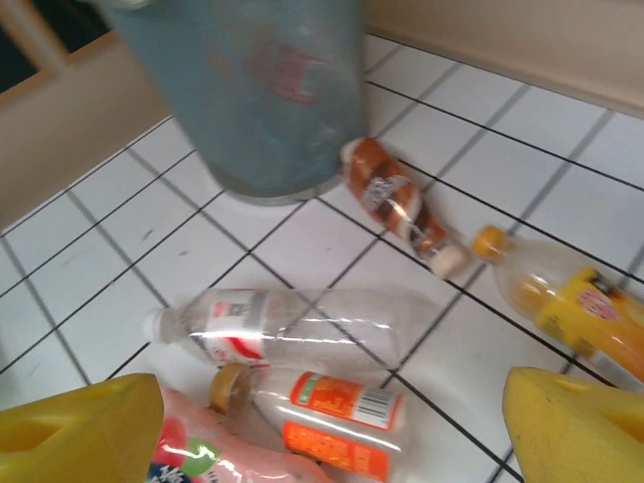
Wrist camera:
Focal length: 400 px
Prompt: How far back from the lens is point 448,279? (in mm) Answer in JSON.
Response: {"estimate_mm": 373}

Prompt: What distance separates point 335,336 from the camera? (in mm) Answer in JSON.
Response: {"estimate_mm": 360}

Prompt: So how far away from us is point 413,116 in this picture? (in mm) Answer in JSON.
Response: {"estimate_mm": 510}

Prompt: Point 347,28 is further than point 51,436 by how much? (in mm) Answer in JSON.
Response: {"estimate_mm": 268}

Prompt: depth of point 70,197
(in mm) Answer in JSON.
Response: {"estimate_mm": 544}

Prompt: What's the depth of point 411,351 in this frame? (in mm) Answer in JSON.
Response: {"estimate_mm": 342}

